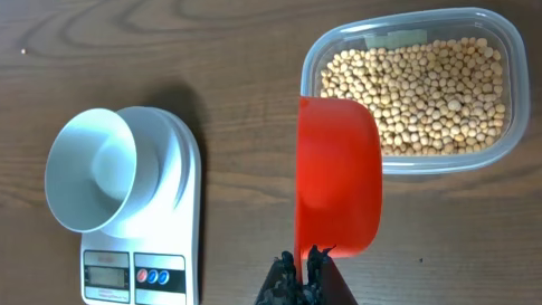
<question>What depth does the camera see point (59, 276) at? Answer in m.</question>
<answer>0.46 metres</answer>
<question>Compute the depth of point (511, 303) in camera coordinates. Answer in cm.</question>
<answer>27 centimetres</answer>
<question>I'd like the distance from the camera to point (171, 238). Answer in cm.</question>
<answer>38 centimetres</answer>
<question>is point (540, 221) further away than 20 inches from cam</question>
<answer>No</answer>
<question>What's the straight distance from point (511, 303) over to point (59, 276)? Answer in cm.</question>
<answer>49 centimetres</answer>
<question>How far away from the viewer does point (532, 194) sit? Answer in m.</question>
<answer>0.27 metres</answer>
